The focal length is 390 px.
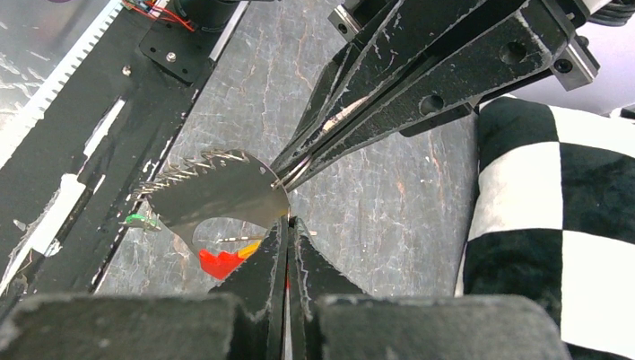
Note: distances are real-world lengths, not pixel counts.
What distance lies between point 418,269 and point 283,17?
0.42 meters

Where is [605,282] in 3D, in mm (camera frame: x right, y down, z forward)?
(369, 131, 519)

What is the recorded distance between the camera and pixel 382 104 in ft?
0.51

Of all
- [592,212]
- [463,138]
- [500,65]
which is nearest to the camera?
[500,65]

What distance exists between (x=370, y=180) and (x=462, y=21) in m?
0.45

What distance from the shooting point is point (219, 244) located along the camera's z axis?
16.36 inches

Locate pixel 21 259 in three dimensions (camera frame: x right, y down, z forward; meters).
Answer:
(-0.250, 0.067, 0.308)

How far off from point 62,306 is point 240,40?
51.6 centimetres

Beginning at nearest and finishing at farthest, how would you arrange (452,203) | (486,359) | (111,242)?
1. (486,359)
2. (111,242)
3. (452,203)

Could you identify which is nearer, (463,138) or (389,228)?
(389,228)

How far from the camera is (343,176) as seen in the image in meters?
0.55

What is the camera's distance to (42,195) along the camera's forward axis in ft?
1.07

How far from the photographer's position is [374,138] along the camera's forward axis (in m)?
0.16

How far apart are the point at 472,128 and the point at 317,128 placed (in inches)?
27.57

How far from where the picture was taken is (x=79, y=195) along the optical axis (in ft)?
1.14

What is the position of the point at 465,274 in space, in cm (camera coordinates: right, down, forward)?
(23.5, 15.1, 63.4)

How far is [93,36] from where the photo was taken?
38.8 cm

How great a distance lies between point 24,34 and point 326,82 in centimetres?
32.9

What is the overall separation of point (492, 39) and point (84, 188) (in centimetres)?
35.8

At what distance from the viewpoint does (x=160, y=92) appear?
41.6cm

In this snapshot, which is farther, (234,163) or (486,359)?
(234,163)

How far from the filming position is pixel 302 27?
1.897 ft

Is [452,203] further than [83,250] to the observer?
Yes
